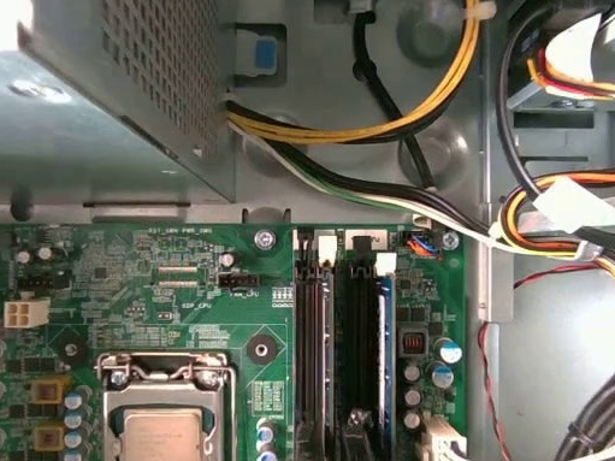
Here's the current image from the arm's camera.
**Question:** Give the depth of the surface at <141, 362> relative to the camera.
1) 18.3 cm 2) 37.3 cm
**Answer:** 1

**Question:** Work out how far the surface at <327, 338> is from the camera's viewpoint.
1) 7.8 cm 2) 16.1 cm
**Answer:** 2

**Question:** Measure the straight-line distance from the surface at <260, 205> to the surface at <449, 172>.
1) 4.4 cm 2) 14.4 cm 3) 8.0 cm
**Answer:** 3

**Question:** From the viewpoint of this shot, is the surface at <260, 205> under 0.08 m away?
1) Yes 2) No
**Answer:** 2

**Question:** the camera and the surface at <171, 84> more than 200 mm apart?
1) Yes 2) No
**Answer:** 2

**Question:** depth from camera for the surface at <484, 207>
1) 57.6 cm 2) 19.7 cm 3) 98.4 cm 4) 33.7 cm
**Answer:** 2

